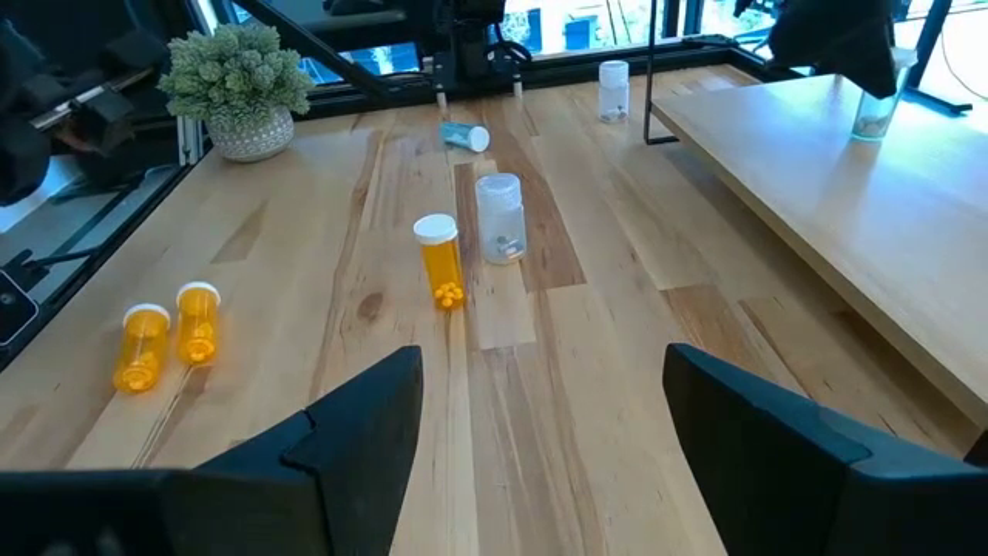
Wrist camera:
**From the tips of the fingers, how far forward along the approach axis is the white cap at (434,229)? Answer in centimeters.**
20.6 cm

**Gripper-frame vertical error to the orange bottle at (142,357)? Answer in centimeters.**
Down by 10.1 cm

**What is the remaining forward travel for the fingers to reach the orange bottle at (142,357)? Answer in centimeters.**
18.0 cm

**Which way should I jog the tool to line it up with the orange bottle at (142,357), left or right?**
Left

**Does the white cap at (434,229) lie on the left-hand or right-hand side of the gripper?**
Left

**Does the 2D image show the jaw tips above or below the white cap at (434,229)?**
Below

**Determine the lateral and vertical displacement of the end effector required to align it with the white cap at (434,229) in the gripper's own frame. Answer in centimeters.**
Left by 5.4 cm / down by 2.5 cm

